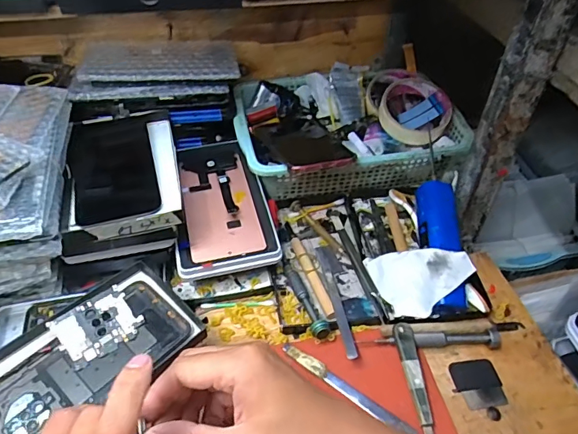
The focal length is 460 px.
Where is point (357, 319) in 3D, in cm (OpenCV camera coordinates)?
(6.5, 9.7, 43.5)

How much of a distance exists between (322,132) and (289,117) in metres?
0.051

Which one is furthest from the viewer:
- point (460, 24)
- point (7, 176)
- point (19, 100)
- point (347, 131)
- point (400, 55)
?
point (400, 55)

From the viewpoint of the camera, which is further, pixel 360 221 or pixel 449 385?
pixel 360 221

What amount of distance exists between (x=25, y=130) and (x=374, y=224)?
1.174ft

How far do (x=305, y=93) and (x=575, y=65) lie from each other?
328 mm

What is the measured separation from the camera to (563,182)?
0.629 metres

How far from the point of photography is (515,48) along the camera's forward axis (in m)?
0.360

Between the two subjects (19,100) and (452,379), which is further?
(19,100)

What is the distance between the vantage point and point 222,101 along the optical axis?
0.526 metres

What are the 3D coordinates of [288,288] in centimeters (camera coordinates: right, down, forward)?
(-0.1, 7.2, 45.8)

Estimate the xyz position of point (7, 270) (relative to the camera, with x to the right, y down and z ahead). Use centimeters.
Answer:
(-23.4, 4.4, 38.2)

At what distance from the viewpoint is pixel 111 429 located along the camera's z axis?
22.9 cm

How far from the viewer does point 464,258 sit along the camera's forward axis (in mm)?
412

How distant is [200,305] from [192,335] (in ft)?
0.208

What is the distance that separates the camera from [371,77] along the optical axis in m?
0.610

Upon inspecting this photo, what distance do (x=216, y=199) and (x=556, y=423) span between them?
1.196 ft

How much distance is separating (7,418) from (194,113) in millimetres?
343

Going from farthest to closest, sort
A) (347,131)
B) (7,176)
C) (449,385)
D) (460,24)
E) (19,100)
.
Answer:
1. (347,131)
2. (460,24)
3. (19,100)
4. (449,385)
5. (7,176)

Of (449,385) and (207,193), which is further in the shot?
(207,193)

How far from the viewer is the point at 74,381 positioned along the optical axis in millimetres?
354

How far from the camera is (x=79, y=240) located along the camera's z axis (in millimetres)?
387

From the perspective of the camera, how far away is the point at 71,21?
52.1 cm
